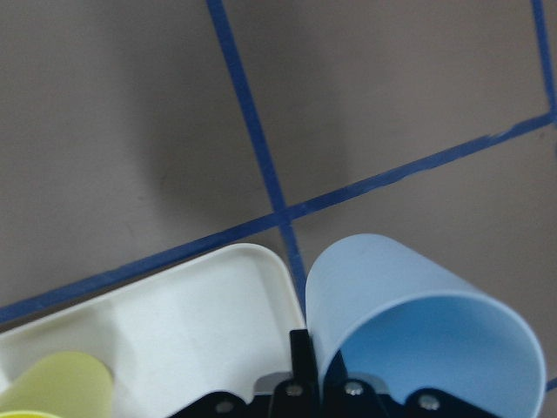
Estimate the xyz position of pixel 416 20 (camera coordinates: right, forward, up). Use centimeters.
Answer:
(9.8, 29.1, 13.7)

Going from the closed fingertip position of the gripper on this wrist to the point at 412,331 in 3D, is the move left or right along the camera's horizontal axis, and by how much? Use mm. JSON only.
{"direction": "right", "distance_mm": 44}

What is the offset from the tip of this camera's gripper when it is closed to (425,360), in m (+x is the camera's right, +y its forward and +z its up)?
(0.045, 0.001, -0.003)

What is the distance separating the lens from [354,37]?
0.929 feet

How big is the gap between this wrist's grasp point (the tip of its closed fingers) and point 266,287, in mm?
132

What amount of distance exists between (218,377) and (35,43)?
0.25 m

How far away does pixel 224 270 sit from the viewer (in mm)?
282

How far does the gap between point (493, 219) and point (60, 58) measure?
335 mm

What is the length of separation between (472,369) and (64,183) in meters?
0.24

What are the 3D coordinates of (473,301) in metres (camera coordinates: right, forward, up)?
(0.068, 0.143, -0.032)

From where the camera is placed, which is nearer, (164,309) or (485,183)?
(164,309)

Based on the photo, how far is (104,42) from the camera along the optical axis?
249 mm

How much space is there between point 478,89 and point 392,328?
0.22m

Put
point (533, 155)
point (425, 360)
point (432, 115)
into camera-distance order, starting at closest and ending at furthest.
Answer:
point (425, 360) < point (432, 115) < point (533, 155)

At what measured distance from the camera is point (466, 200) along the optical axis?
0.32 meters

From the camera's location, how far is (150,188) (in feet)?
0.87

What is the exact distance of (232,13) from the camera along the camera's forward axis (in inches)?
10.36

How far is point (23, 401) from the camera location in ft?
0.66

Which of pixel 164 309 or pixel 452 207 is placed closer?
pixel 164 309

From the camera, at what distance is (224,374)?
0.29m

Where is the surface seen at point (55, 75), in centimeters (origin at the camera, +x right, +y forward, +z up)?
(-13.7, 24.5, 8.2)

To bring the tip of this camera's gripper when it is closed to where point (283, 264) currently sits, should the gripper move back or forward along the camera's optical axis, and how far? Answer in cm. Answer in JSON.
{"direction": "forward", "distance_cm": 12.2}

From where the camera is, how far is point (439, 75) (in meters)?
0.30

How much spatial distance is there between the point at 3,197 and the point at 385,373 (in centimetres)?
24.1

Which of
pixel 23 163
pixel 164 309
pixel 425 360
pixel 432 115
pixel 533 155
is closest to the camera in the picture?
pixel 425 360

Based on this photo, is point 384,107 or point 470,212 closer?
point 384,107

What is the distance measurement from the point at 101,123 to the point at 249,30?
4.44 inches
